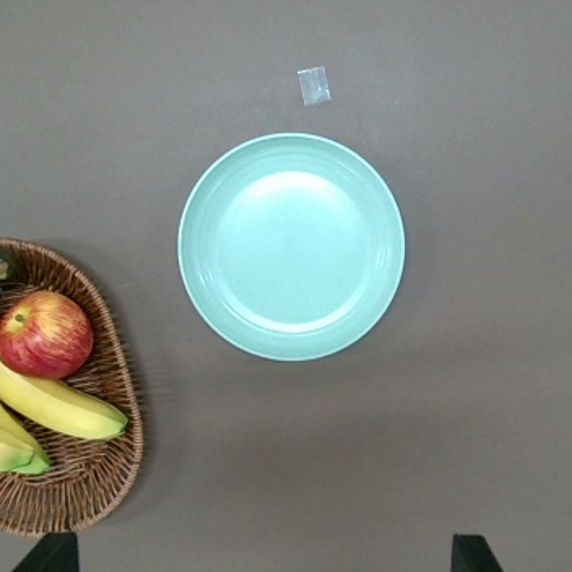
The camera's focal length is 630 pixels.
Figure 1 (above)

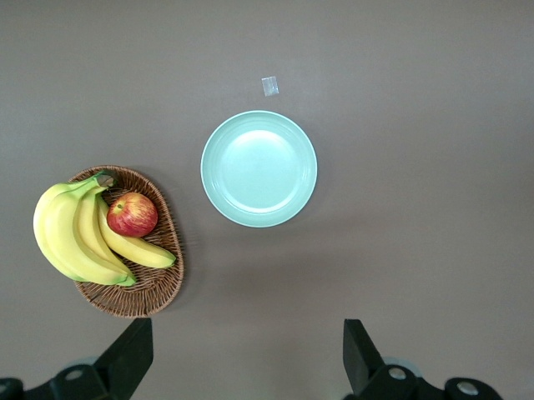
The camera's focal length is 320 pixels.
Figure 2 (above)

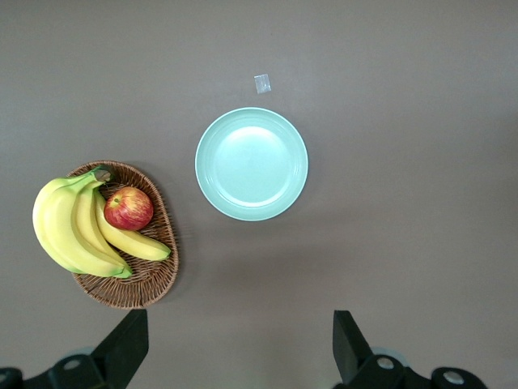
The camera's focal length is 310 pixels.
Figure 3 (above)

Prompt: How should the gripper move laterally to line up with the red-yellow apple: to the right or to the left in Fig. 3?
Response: left

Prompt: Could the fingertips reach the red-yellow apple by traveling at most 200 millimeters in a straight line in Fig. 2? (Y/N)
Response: N

